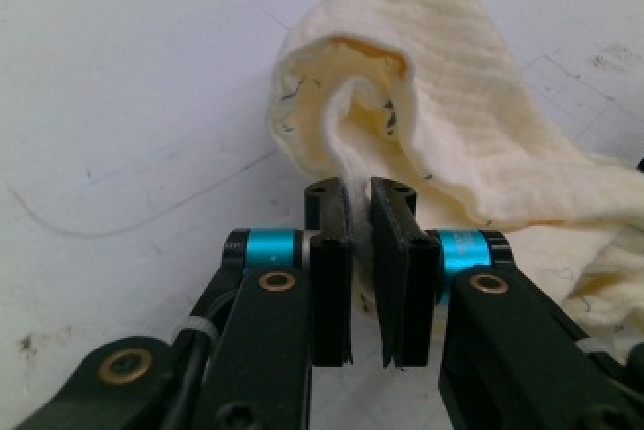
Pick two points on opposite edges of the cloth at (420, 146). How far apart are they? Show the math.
Real size ~ 13.0 cm
Edges: (302, 22), (595, 329)
Size in pixels = sqrt((595 - 302)**2 + (329 - 22)**2) = 424 px
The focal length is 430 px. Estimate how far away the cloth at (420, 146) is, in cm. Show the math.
Distance = focal length * real size / size in pixels = 430 * 13.0 / 424 = 13.2 cm
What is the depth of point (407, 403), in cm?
12.7
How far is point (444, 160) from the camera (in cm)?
13.4
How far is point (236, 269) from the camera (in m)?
0.082
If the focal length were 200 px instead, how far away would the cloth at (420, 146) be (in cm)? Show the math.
Distance = focal length * real size / size in pixels = 200 * 13.0 / 424 = 6.1 cm
